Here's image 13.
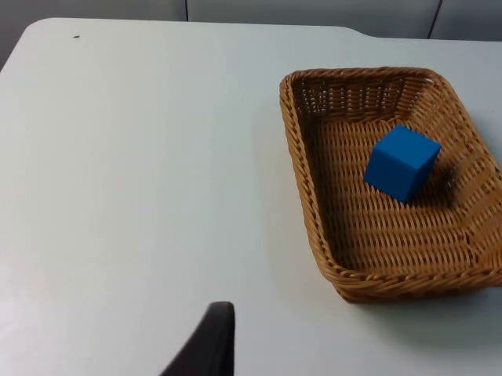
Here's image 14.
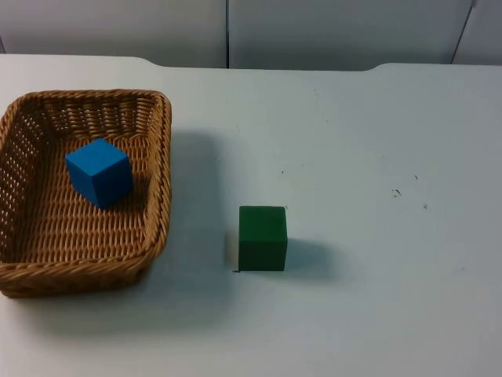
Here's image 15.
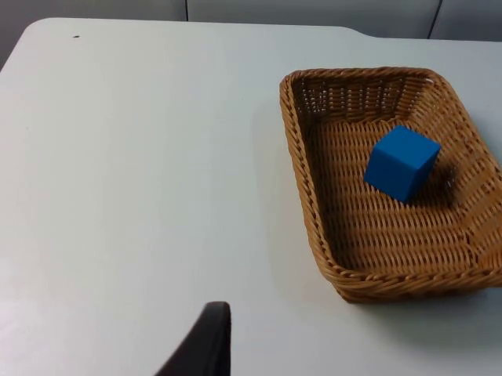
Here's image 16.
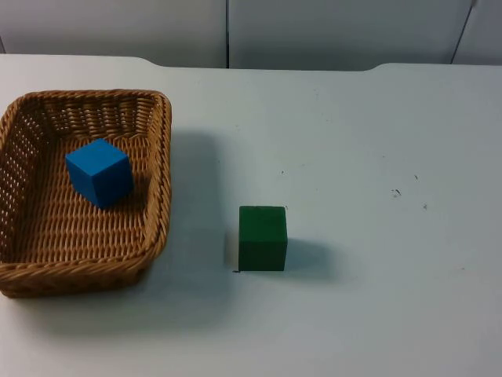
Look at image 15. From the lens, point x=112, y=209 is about 20 inches away.
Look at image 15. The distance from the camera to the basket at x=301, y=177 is 18 inches.
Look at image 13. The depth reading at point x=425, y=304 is 18 inches.
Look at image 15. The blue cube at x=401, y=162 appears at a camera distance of 19 inches.
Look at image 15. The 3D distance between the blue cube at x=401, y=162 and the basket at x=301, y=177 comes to 4 inches.
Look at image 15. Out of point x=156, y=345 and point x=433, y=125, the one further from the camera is point x=433, y=125.
